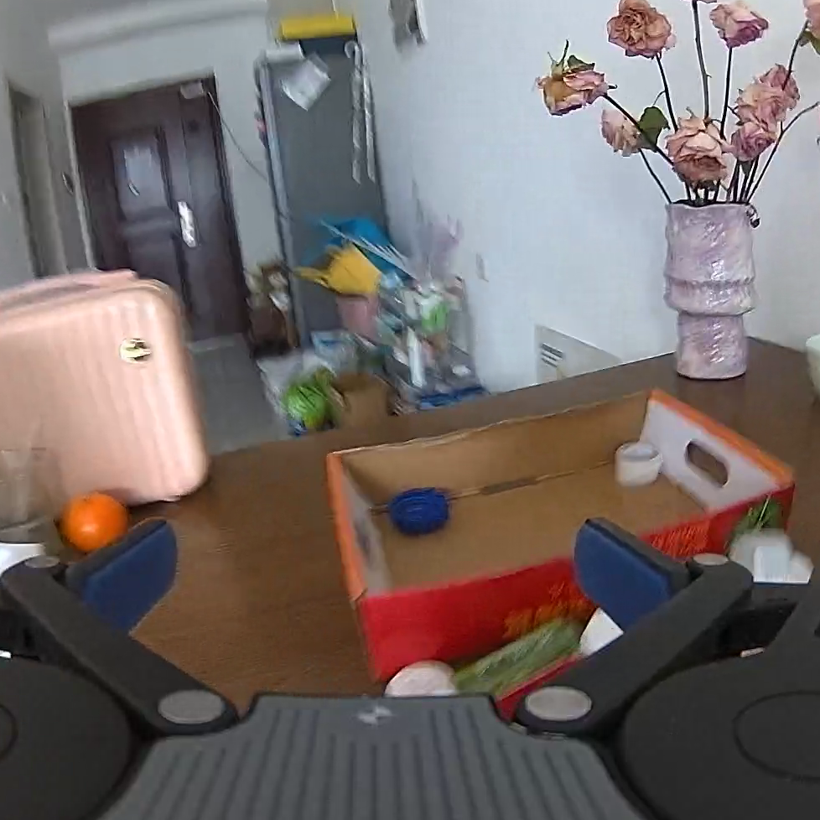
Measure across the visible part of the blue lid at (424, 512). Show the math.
True span ≈ 5.6 cm
Opposite edges: (386, 512), (450, 512)
Span in the image = 450 - 386 = 64 px
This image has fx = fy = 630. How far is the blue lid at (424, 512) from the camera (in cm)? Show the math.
Distance from the camera = focal length * true span / span in the image = 630 * 5.6 / 64 = 55.1 cm
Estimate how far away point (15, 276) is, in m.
2.82
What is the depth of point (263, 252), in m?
4.75
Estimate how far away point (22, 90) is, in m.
3.07
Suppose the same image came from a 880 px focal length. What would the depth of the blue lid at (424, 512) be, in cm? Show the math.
Distance from the camera = focal length * true span / span in the image = 880 * 5.6 / 64 = 77.0 cm
